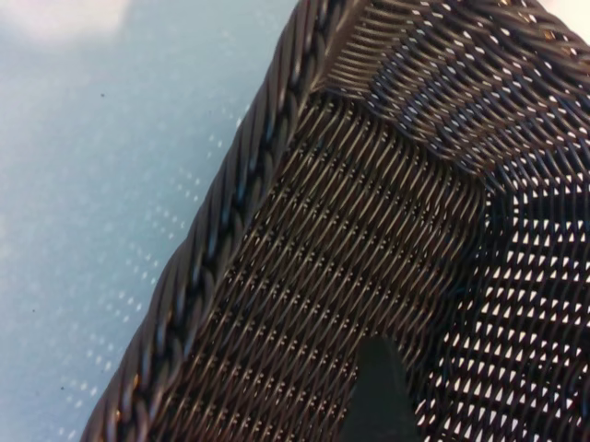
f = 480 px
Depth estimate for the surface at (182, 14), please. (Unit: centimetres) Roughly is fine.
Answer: 17
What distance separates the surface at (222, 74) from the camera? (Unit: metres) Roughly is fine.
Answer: 0.17
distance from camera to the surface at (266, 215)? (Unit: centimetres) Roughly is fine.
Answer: 17
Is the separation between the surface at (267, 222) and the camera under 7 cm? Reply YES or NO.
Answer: NO
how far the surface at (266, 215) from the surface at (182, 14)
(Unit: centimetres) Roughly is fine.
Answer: 8
